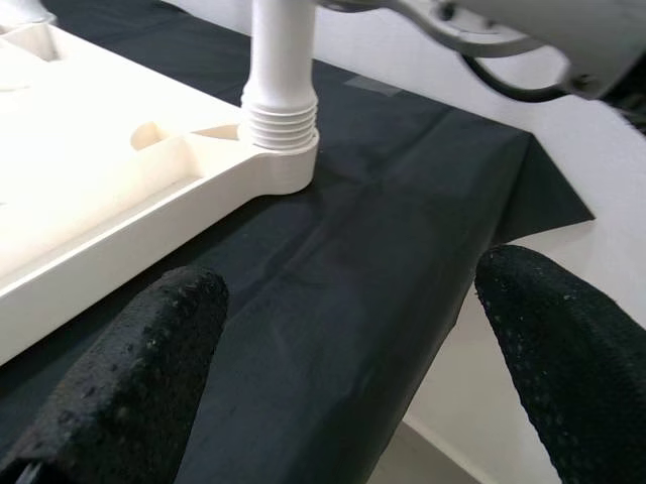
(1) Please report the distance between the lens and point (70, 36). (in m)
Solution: 0.368 m.
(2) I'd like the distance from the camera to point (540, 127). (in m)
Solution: 0.403 m.
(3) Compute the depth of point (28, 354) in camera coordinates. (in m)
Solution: 0.177 m.
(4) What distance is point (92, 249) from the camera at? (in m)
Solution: 0.180 m.
